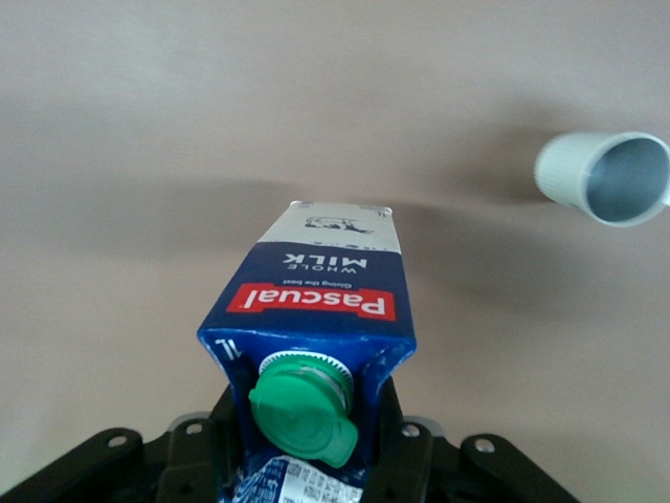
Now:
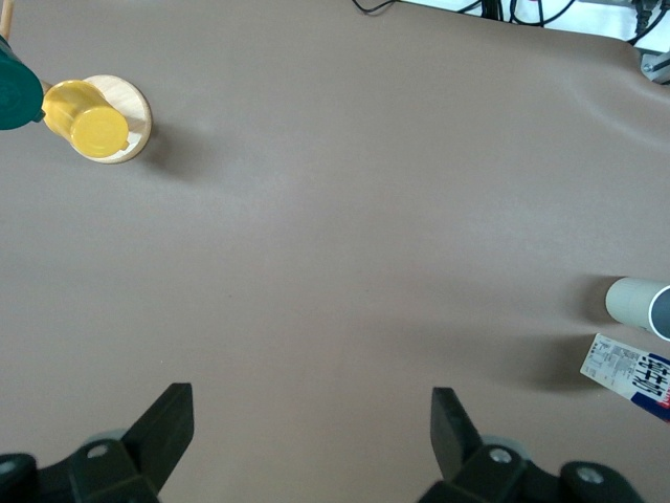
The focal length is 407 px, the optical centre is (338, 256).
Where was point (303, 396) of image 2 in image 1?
[122, 299]
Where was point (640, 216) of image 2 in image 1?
[606, 30]
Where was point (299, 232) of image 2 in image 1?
[72, 63]
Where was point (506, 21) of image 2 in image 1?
out of view
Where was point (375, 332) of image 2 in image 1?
[205, 215]
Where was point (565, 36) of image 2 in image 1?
out of view
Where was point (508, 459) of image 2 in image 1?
on the gripper
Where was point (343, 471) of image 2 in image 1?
[188, 385]
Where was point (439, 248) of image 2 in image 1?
[287, 88]
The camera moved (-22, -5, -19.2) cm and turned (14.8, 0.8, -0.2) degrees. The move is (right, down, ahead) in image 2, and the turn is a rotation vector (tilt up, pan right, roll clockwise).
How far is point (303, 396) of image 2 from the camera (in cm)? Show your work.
In image 1: (122, 299)
Lens distortion: small
With the camera's turn undone = (122, 299) rotated by (-14.8, -0.8, 0.2) degrees = (100, 411)
Disparity in x = 100 - 303 = -203 px
Pixels from centre = 100 - 338 = -238 px
Depth = (focal length * move right - pixels from centre * move ahead) / disparity = (407 * (-22) - (-238) * (-19.2)) / (-203) = (-8954 - 4569.6) / (-203) = -13523.6 / (-203) = 66.6 cm
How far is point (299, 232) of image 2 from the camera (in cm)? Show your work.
In image 1: (72, 63)
Lens distortion: small
With the camera's turn undone = (72, 63) rotated by (-14.8, -0.8, 0.2) degrees = (86, 178)
Disparity in x = 86 - 299 = -213 px
Pixels from centre = 86 - 338 = -252 px
Depth = (focal length * move right - pixels from centre * move ahead) / disparity = (407 * (-22) - (-252) * (-19.2)) / (-213) = (-8954 - 4838.4) / (-213) = -13792.4 / (-213) = 64.8 cm
